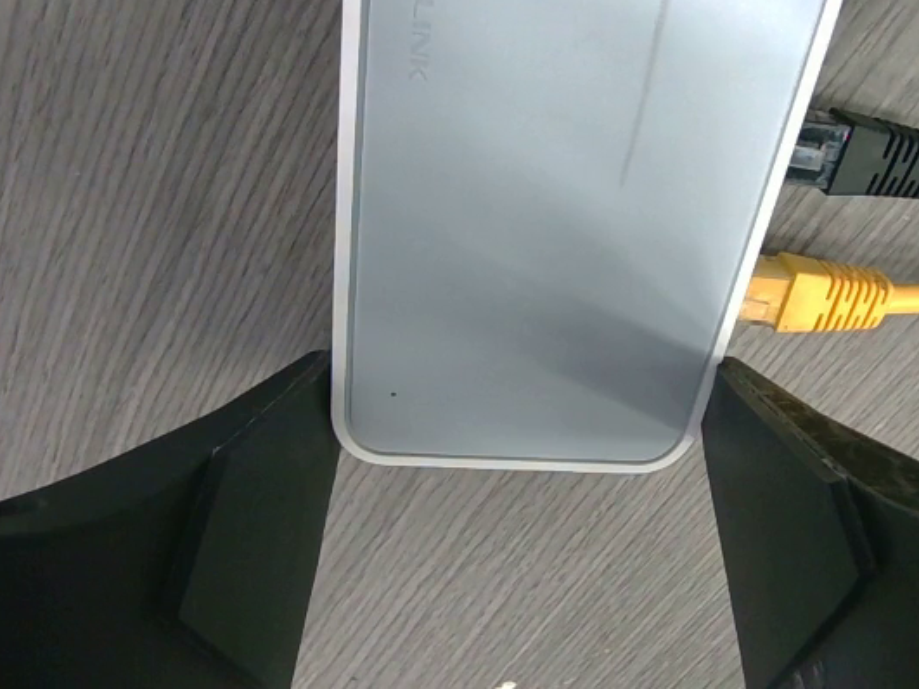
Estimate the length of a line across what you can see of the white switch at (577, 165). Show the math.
True span ≈ 6.9 cm
Endpoints: (338, 158), (785, 172)
Span in pixels = √((785 - 338)² + (172 - 158)²) = 447 px
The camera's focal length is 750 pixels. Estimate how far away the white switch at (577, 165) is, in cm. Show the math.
Distance = focal length × true span / span in pixels = 750 × 6.9 / 447 = 11.6 cm
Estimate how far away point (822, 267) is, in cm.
14.1
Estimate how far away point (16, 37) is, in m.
0.116
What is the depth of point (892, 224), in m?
0.154
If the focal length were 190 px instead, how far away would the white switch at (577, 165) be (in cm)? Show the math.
Distance = focal length × true span / span in pixels = 190 × 6.9 / 447 = 2.9 cm
